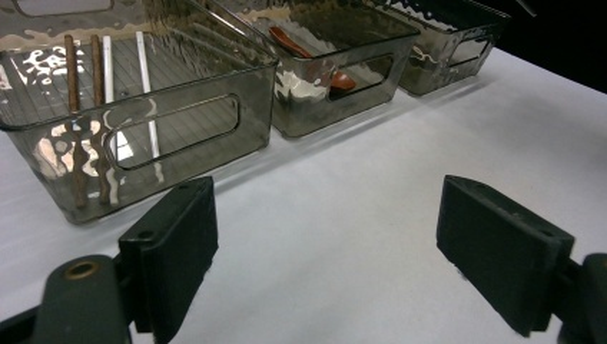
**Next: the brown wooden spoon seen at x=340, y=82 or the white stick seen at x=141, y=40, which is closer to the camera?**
The brown wooden spoon is in front.

